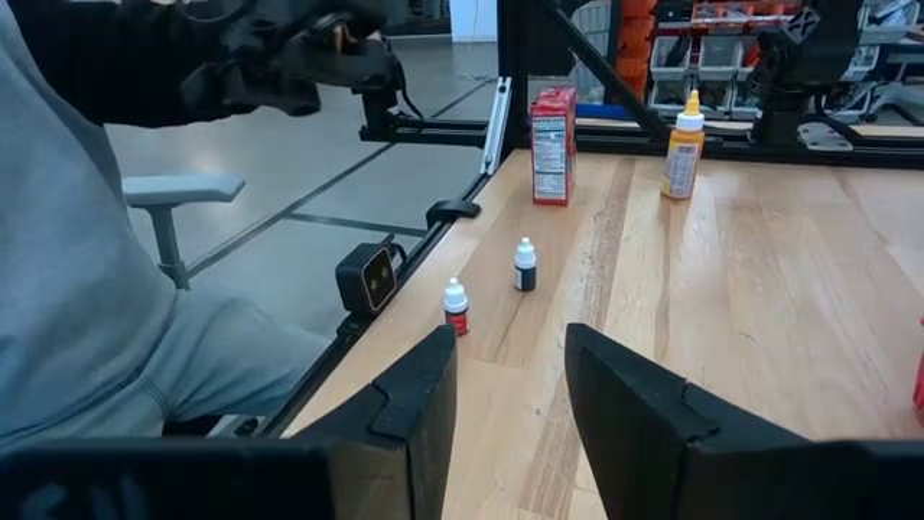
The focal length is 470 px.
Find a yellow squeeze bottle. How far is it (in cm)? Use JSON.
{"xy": [687, 136], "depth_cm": 51.2}
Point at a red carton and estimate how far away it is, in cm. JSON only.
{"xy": [553, 107], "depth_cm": 49.9}
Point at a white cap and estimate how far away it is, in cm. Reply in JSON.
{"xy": [454, 301], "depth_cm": 35.8}
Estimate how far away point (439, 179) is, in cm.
286.0
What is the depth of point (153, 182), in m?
0.896
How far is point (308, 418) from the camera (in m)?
0.313
